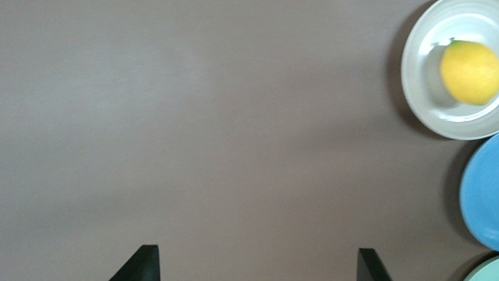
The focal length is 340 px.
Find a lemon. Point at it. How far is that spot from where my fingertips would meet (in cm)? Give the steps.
Where the fingertips would meet: at (258, 264), depth: about 16.4 cm
Lemon: at (471, 70), depth: about 40.6 cm
Ahead = object depth - fingertip depth = 40.6 - 16.4 = 24.2 cm
Right of the fingertips: about 24.3 cm
Down from the fingertips: about -14.3 cm
Distance = sqrt(ahead^2 + right^2 + down^2) = sqrt(24.2^2 + 24.3^2 + (-14.3)^2) = 37.2 cm
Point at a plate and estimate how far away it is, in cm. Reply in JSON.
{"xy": [489, 16], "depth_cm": 44.4}
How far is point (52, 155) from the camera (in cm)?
44.5
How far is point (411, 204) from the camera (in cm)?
49.5
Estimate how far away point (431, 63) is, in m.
0.452
